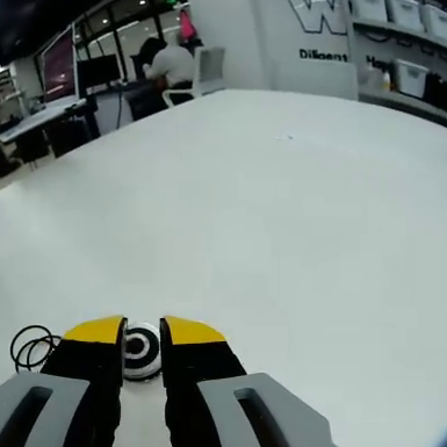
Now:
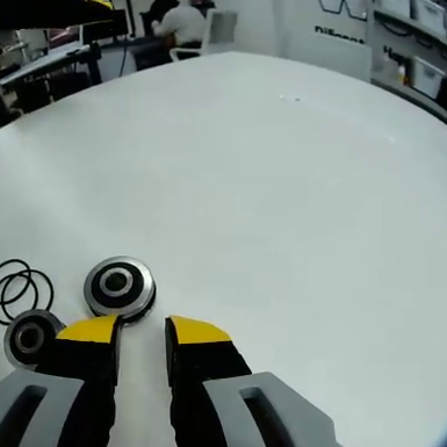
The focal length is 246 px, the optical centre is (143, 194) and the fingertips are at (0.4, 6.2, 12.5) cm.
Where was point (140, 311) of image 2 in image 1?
[155, 371]
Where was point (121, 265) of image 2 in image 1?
[139, 330]
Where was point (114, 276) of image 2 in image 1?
[133, 341]
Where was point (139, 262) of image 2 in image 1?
[154, 327]
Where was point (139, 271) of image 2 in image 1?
[154, 334]
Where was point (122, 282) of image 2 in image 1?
[140, 346]
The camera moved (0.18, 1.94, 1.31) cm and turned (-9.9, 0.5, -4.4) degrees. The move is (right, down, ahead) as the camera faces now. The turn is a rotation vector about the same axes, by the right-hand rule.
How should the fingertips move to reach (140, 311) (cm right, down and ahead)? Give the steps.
In image 1: (155, 371)
Lens distortion: too large to triangulate
Estimated depth ≈ 12.5 cm
Right of the camera ≈ -0.2 cm
Down from the camera ≈ 6.4 cm
Offset = (right, down, depth) - fingertips = (-0.2, 6.4, 12.5) - (0.4, 6.2, 12.5) = (-0.6, 0.2, 0.0) cm
If I closed now, would that point be between the fingertips? yes
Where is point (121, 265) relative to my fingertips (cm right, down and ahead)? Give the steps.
In image 1: (139, 330)
Lens distortion: too large to triangulate
Estimated depth ≈ 14.4 cm
Right of the camera ≈ -1.4 cm
Down from the camera ≈ 4.3 cm
Offset = (right, down, depth) - fingertips = (-1.4, 4.3, 14.4) - (0.4, 6.2, 12.5) = (-1.8, -1.9, 1.9) cm
If I closed now, would that point be between the fingertips? no
